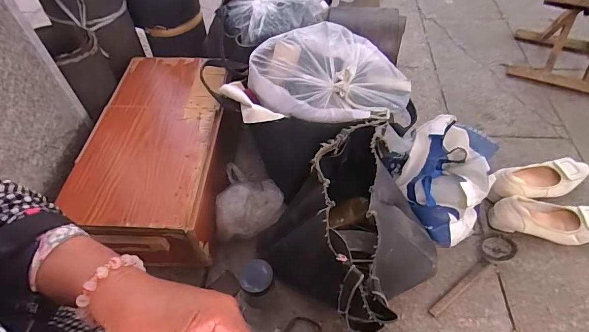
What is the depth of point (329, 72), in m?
0.640
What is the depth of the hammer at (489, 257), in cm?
71.1
